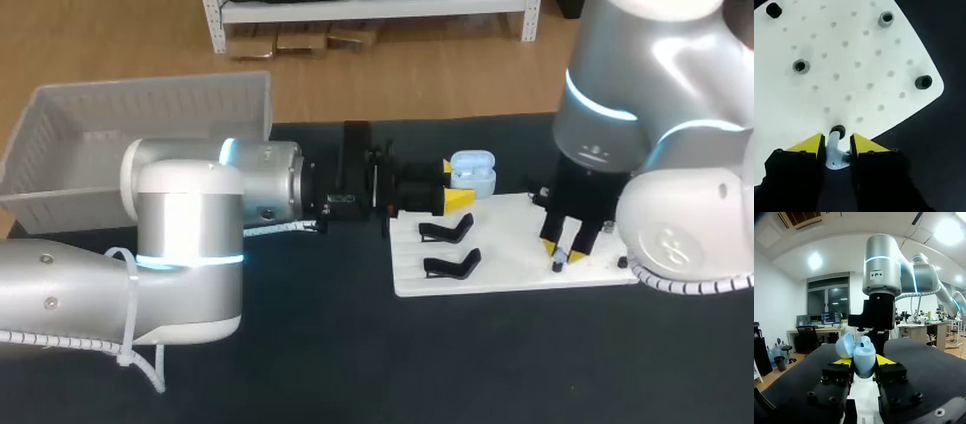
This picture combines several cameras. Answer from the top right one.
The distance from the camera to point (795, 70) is 128mm.
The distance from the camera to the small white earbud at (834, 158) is 101mm.
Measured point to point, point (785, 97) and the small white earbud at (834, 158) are 73mm apart.
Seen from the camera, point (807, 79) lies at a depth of 140mm.
